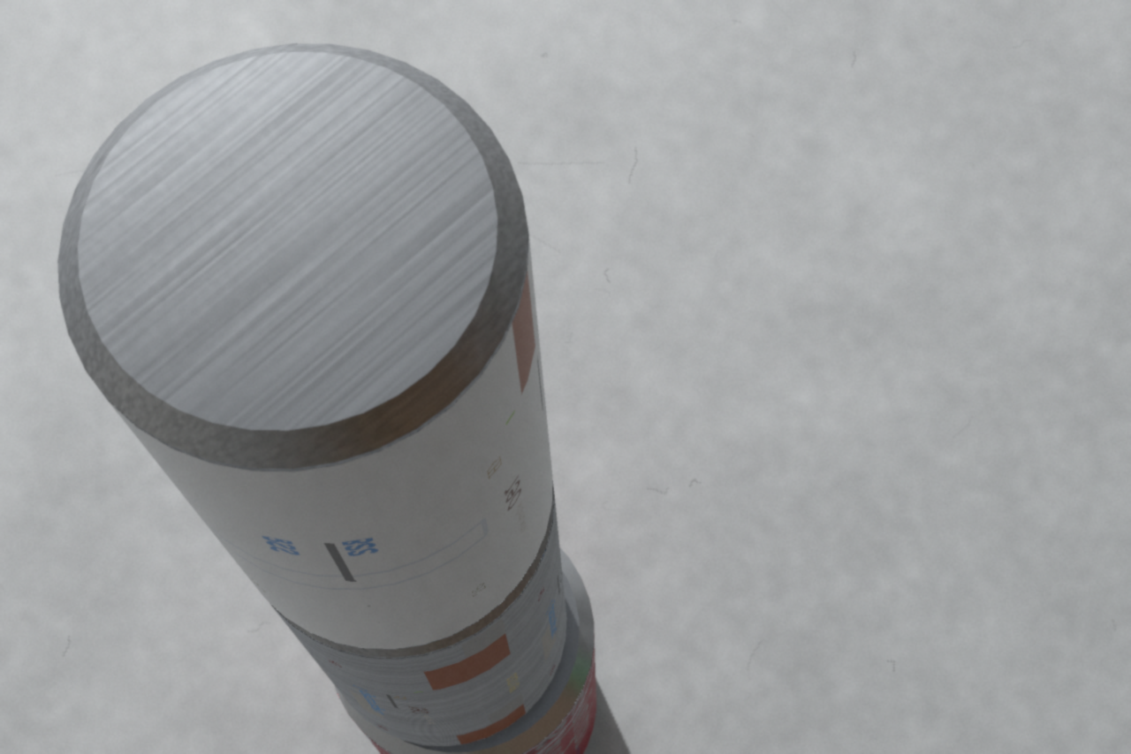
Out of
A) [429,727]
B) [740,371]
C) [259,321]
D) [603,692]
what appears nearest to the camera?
[259,321]

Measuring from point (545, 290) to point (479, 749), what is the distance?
21.4 cm

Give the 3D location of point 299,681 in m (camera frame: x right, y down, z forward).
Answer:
(-0.090, 0.103, 0.564)

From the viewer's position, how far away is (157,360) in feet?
0.735

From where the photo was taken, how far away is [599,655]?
22.25 inches

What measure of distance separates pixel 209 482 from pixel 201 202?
0.039 meters

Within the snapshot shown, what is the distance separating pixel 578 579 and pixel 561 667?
26 mm

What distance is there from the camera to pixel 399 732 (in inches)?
16.90

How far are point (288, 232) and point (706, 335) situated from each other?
1.268 ft

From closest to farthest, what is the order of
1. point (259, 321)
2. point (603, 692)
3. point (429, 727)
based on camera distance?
1. point (259, 321)
2. point (429, 727)
3. point (603, 692)

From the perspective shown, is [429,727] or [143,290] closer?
[143,290]

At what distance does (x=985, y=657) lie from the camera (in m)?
0.562

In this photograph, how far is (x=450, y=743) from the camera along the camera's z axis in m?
0.439

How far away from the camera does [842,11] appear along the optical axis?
2.150 feet

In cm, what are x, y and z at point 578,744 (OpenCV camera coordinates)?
(0.4, 11.4, 51.8)

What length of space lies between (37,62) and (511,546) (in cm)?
42.9

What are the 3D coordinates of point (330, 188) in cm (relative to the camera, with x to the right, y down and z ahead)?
(-3.3, -2.6, 23.3)

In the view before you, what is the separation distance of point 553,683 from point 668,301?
0.199 metres

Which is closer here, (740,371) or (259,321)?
(259,321)

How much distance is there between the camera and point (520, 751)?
44.9 centimetres

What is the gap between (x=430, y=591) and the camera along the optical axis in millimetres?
295

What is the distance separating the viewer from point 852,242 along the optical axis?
2.030ft

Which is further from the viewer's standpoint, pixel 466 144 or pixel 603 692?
pixel 603 692
